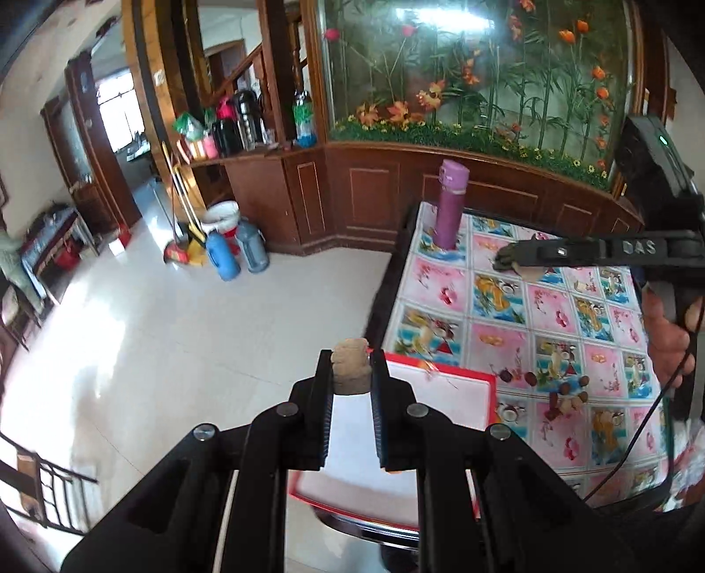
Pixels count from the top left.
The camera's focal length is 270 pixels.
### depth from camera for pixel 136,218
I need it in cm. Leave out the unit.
258

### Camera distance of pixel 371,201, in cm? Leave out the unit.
155

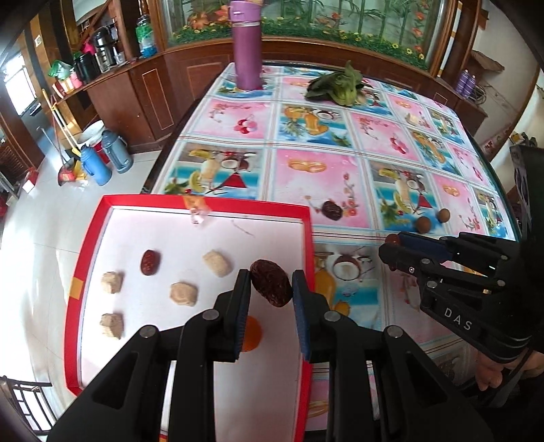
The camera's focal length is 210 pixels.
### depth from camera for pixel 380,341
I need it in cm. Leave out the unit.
6

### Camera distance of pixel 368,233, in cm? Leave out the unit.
24

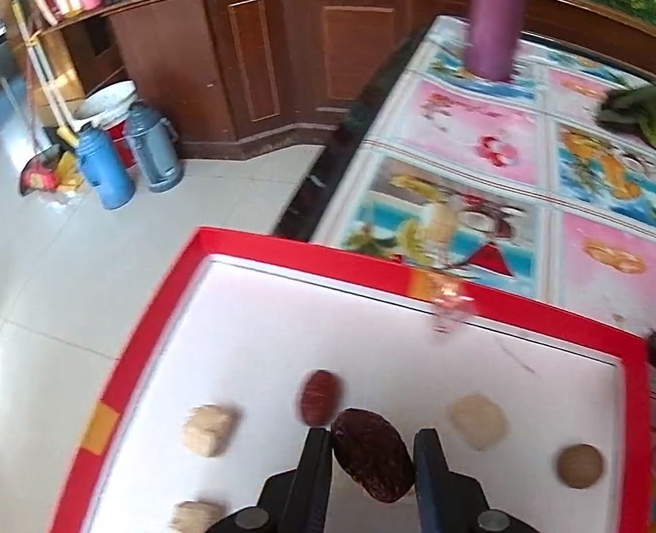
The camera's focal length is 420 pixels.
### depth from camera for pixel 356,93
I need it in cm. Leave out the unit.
140

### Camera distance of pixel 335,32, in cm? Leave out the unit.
123

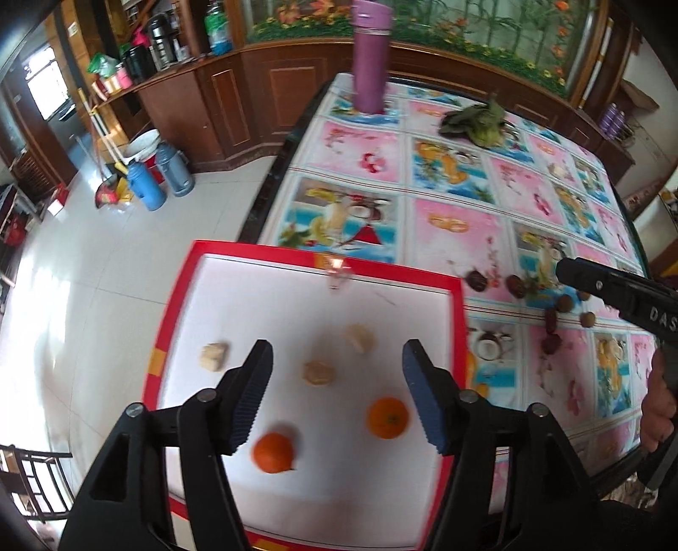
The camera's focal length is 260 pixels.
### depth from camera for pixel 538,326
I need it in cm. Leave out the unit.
23

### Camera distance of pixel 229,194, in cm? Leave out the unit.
132

